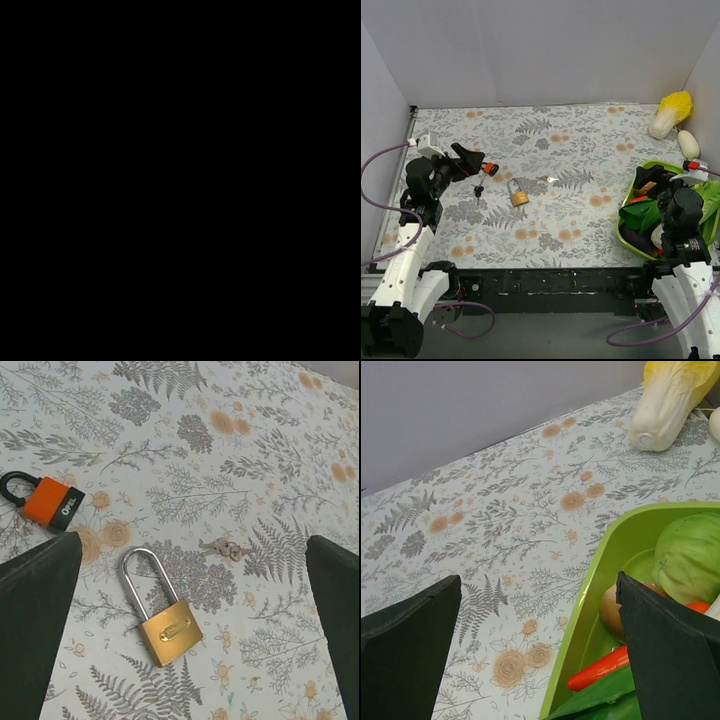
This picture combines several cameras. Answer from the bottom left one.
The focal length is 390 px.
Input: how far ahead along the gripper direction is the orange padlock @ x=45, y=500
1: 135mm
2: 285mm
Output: 1
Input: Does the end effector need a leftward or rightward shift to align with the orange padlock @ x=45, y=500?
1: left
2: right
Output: 1
